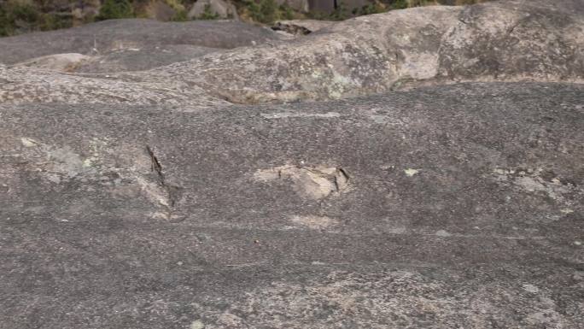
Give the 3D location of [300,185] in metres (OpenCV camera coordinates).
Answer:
(0.10, 0.24, 8.81)

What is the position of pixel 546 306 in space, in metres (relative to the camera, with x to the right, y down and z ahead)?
(2.29, 1.27, 6.63)

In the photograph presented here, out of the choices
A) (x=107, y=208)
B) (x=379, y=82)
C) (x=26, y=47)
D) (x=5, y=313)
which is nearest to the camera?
(x=5, y=313)

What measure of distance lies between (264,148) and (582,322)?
4281mm

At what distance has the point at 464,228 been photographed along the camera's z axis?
26.8 feet

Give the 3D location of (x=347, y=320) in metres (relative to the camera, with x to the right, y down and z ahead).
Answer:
(0.49, 1.37, 6.46)

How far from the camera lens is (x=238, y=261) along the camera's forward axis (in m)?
7.47

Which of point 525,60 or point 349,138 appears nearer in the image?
point 349,138

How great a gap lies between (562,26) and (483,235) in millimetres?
7770

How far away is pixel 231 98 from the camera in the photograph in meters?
12.8

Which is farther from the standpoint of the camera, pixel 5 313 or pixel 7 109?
pixel 7 109

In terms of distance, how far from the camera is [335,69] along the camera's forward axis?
13.6 meters

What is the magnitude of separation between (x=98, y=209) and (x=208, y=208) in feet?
4.06

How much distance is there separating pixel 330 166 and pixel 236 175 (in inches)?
45.8

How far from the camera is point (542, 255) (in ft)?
24.9

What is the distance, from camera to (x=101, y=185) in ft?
28.6

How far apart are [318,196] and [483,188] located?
6.40ft

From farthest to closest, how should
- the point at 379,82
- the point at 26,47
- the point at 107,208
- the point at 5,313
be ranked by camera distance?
the point at 26,47 > the point at 379,82 > the point at 107,208 > the point at 5,313

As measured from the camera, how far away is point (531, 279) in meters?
7.03

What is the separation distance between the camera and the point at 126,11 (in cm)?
3023

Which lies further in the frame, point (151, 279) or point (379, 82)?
point (379, 82)

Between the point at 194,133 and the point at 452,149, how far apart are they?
3.26 meters

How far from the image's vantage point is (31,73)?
11430mm
